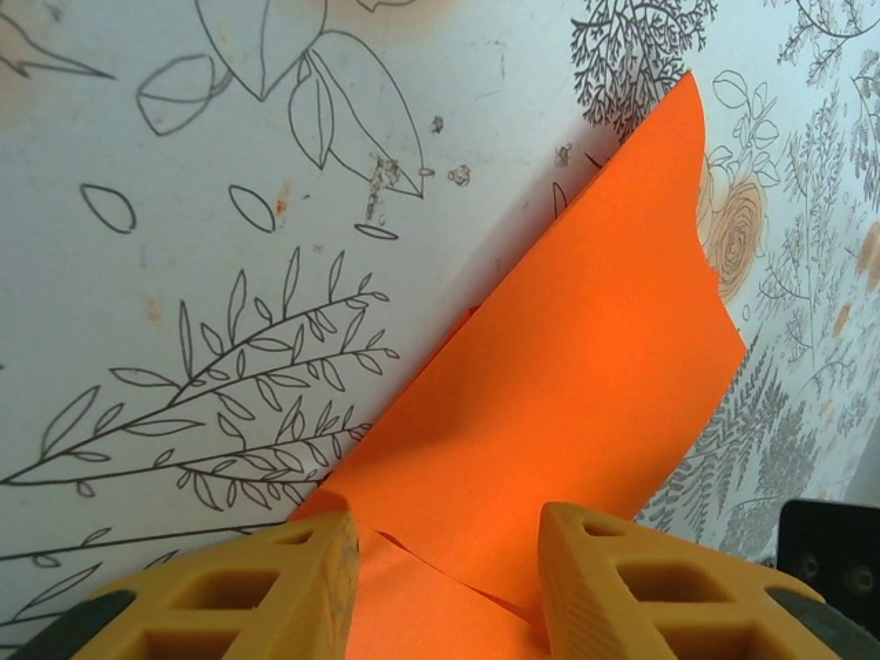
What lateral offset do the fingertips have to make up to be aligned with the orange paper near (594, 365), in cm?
3.5cm right
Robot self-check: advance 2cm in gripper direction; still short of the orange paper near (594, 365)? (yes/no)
yes
